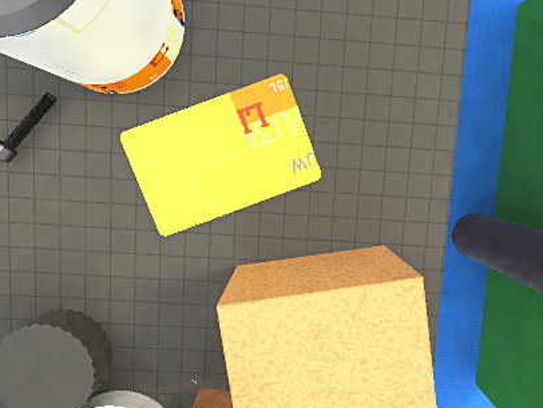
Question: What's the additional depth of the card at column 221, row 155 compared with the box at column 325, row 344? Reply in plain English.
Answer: 80mm behind.

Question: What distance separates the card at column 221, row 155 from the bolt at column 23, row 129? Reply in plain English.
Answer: My estimate is 92mm.

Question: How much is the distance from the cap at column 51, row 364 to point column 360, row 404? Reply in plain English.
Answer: Close to 148mm.

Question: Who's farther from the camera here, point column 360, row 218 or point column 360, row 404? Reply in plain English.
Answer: Point column 360, row 218 sits farther back.

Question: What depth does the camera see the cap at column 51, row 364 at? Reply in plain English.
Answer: It's about 259mm away.

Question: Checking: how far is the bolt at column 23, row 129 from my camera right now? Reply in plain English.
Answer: I'd estimate 274mm.

